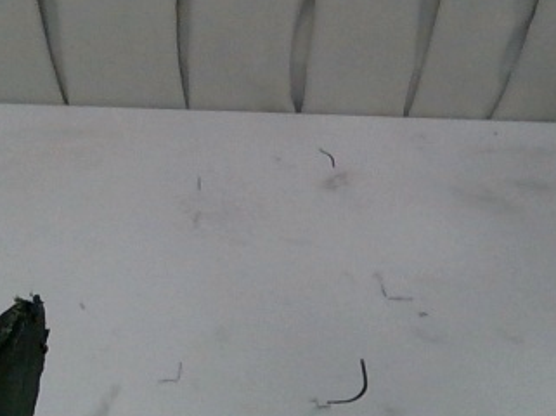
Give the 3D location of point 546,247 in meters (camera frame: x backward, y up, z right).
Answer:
(-0.548, -0.030, 0.209)

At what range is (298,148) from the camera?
2.138 ft

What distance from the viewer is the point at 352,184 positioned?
60.6cm

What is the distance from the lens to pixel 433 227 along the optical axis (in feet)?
1.839

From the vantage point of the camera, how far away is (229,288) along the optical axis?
490 mm

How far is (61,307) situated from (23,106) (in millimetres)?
308

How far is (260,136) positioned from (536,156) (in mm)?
263

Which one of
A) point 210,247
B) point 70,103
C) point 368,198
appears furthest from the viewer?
point 70,103

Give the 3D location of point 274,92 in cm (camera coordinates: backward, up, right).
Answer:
(-68.5, 11.5, -0.4)

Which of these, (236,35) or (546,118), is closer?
(236,35)

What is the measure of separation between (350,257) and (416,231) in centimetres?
6.6

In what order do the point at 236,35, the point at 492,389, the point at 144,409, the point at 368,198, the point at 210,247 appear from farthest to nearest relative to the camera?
the point at 236,35 → the point at 368,198 → the point at 210,247 → the point at 492,389 → the point at 144,409

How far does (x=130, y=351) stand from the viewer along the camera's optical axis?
1.428 feet

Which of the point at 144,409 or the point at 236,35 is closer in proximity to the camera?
the point at 144,409

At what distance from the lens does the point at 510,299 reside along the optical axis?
496 mm

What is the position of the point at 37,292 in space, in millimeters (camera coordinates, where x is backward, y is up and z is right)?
(-476, -58, -166)

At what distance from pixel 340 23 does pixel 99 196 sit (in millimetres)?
266

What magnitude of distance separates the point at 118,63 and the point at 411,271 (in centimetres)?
34.7

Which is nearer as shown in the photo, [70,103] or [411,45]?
[411,45]

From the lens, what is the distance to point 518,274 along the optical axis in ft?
1.700

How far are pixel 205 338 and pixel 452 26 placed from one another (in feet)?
1.229

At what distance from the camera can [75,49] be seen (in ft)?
2.135

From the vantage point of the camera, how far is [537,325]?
0.477 metres
